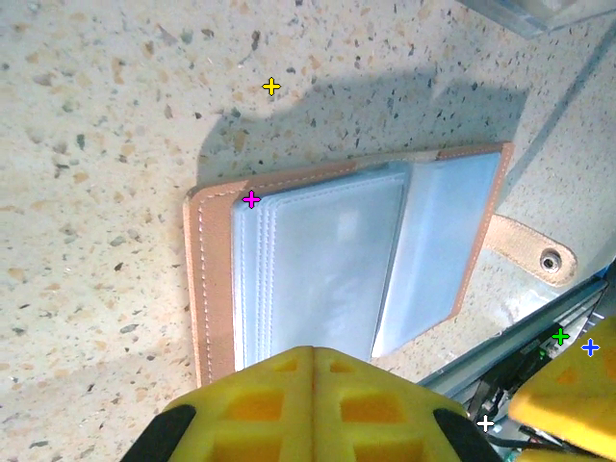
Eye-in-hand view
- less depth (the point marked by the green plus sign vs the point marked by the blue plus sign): the point marked by the blue plus sign
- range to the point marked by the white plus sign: 43cm
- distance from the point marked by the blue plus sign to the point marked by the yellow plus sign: 12cm
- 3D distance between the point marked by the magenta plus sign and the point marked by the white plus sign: 46cm
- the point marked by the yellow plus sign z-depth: 10cm
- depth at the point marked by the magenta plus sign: 10cm
